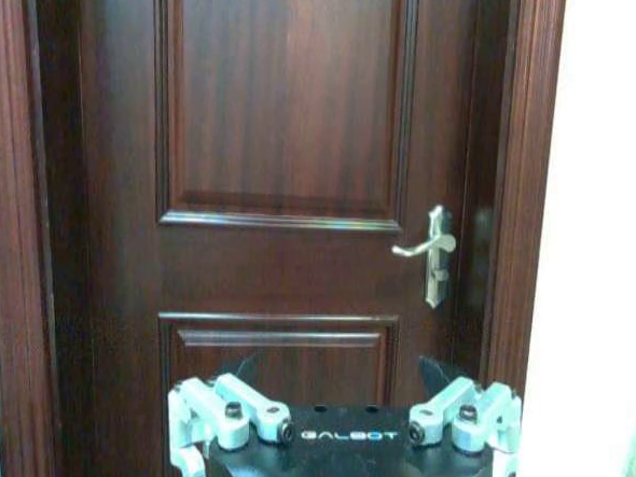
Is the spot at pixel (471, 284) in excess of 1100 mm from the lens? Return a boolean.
False
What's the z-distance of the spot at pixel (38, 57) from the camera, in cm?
About 47.3 cm
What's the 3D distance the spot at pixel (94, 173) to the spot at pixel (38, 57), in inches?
About 5.8 in
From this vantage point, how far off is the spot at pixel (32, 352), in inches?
About 19.7 in
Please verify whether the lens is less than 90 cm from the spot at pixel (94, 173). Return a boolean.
True
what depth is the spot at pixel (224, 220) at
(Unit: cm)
About 61.5 cm
